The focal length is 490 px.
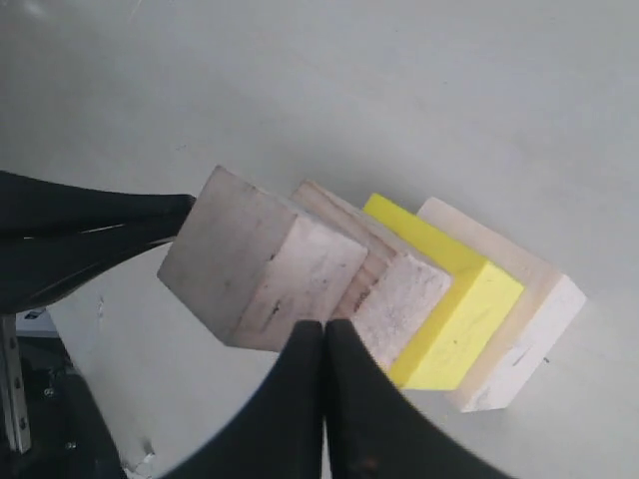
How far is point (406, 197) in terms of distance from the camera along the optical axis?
372mm

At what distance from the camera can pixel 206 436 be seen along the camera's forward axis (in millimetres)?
423

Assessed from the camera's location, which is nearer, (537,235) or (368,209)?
(368,209)

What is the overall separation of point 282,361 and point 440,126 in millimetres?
309

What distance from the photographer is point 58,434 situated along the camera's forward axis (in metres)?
0.487

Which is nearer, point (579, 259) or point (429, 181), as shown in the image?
point (579, 259)

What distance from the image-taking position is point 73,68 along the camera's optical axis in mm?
760

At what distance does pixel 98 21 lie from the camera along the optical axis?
2.475ft

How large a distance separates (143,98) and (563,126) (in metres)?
0.494

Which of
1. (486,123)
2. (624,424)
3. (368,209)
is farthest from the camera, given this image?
(486,123)

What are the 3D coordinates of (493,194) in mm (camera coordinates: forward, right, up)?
(335, 119, 17)

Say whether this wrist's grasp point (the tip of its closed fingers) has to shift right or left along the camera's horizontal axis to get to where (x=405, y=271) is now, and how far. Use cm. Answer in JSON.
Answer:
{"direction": "right", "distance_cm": 2.7}

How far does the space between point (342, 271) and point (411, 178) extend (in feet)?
0.781

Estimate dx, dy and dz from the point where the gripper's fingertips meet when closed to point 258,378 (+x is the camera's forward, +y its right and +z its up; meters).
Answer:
(0.288, -0.051, -0.098)

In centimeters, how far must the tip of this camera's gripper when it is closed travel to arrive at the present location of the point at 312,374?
3.0

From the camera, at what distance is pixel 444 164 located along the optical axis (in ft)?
1.185

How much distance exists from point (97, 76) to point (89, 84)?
0.019 meters

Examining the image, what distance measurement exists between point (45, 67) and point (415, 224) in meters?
0.831

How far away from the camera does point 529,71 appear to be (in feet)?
1.125

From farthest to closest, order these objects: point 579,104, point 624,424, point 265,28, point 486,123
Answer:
point 265,28, point 486,123, point 579,104, point 624,424

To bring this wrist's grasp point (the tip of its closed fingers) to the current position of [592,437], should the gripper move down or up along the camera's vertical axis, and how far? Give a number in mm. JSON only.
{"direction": "down", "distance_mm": 85}

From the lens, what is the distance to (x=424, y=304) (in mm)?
181

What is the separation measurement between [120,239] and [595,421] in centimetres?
26.2

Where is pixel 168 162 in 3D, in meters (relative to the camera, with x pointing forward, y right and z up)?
(0.557, -0.169, 0.065)

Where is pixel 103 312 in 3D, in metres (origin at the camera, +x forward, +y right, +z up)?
(0.554, -0.240, -0.104)

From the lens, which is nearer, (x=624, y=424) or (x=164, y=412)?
(x=624, y=424)

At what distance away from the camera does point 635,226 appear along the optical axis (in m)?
0.283
